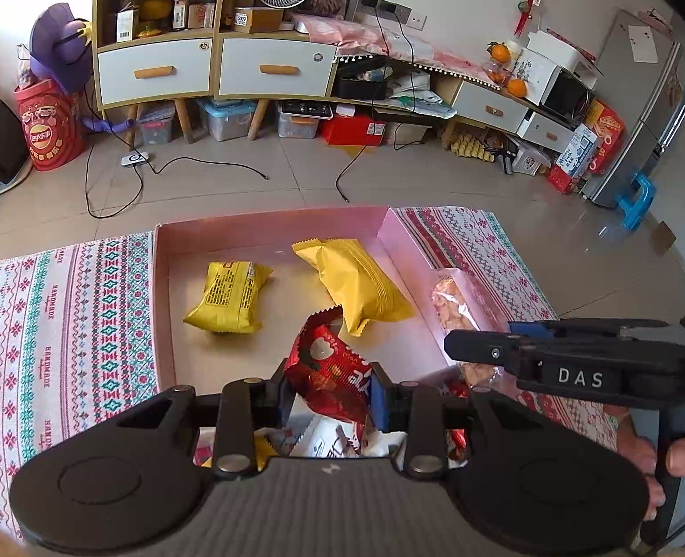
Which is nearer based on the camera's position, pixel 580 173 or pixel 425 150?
pixel 425 150

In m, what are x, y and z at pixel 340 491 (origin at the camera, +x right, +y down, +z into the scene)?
(0.000, 0.039, 0.051)

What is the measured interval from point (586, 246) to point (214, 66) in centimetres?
184.1

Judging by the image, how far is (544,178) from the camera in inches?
66.31

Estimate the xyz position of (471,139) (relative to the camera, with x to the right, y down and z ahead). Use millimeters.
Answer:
(665, -717, 1480)

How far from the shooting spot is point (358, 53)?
90.2 centimetres

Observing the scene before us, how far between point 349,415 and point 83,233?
89.3cm

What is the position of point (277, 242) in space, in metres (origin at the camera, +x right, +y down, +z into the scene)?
(-0.069, -0.039, 0.340)

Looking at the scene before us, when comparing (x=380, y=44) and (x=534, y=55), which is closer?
(x=380, y=44)

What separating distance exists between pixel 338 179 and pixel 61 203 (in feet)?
2.98

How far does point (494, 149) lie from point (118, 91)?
1.69 m

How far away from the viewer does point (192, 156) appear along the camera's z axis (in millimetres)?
956

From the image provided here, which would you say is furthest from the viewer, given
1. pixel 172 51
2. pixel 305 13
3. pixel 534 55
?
pixel 534 55

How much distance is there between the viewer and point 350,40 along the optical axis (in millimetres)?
864

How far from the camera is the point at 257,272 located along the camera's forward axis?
0.927ft

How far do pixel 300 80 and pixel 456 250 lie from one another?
85.3 cm

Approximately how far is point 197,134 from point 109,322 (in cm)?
101.5

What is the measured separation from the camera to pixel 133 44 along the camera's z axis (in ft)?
2.02

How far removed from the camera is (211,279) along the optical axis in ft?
0.85

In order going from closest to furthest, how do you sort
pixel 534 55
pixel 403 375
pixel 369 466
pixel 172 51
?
1. pixel 369 466
2. pixel 403 375
3. pixel 172 51
4. pixel 534 55

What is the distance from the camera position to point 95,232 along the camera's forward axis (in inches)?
26.61

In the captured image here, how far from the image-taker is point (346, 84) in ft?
3.21
